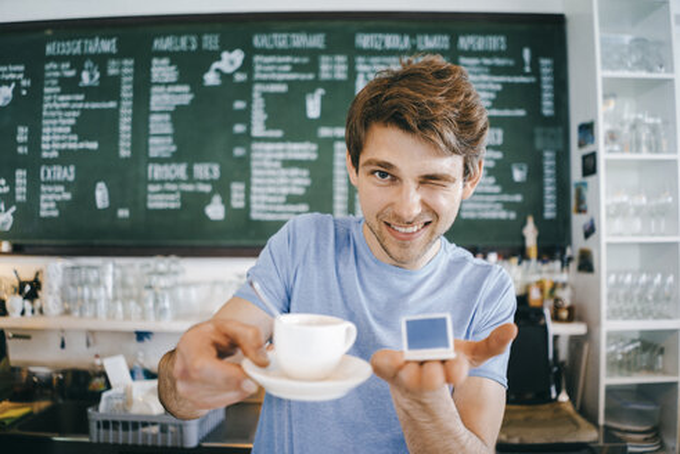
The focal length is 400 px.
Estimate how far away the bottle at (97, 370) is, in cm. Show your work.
Endpoints: (97, 353), (92, 391)
Real size ≈ 22.6 cm
Size in pixels = √((97 - 92)² + (391 - 353)²) = 38 px
Distance from the camera = focal length · real size / size in pixels = 400 · 22.6 / 38 = 237.9 cm
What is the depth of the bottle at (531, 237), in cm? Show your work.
Endpoints: (527, 216), (535, 260)
Real size ≈ 27.5 cm
Size in pixels = √((535 - 527)² + (260 - 216)²) = 45 px
Distance from the camera = focal length · real size / size in pixels = 400 · 27.5 / 45 = 244.4 cm
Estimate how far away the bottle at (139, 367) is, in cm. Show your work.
Endpoints: (138, 351), (141, 380)
Real size ≈ 16.8 cm
Size in pixels = √((141 - 138)² + (380 - 351)²) = 29 px
Distance from the camera = focal length · real size / size in pixels = 400 · 16.8 / 29 = 231.7 cm
